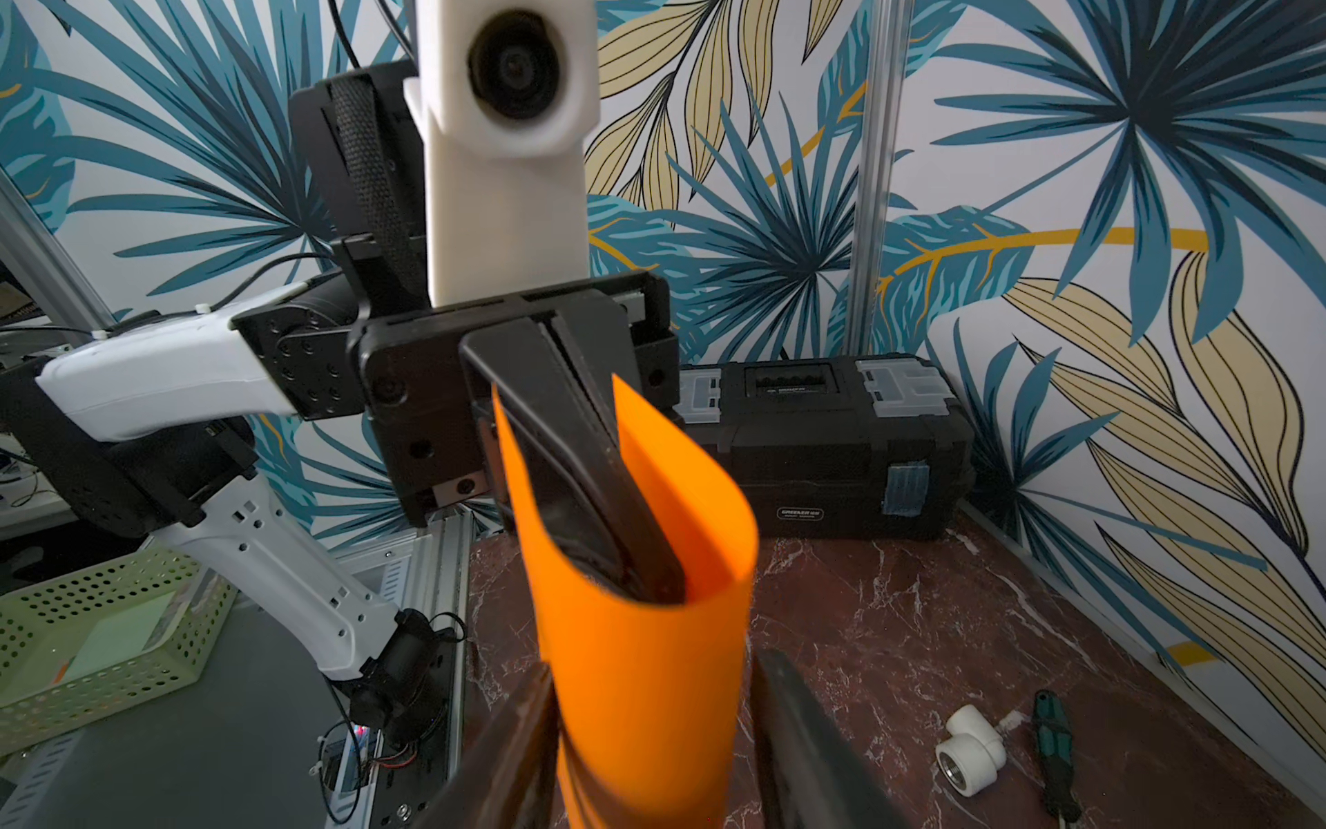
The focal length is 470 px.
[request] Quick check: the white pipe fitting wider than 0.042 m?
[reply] yes
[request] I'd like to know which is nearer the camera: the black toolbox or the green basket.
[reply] the black toolbox
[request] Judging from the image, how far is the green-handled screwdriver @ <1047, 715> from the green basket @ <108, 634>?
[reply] 1.193 m
